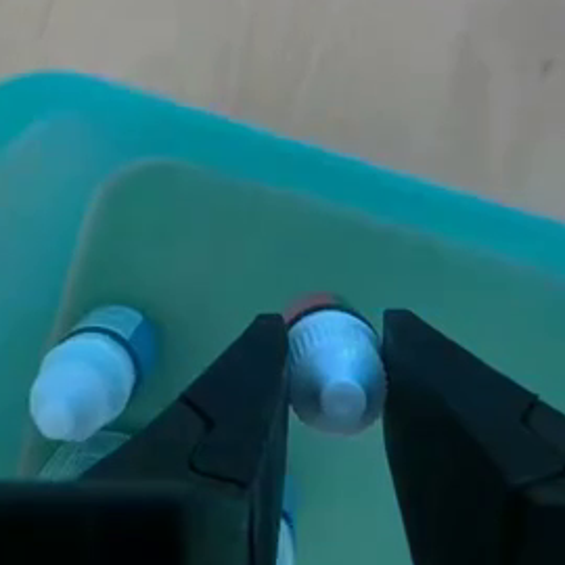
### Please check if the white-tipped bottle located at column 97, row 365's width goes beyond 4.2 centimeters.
No.

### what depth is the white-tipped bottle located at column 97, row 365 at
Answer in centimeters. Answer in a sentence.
The white-tipped bottle located at column 97, row 365 sits about 12.4 centimeters away.

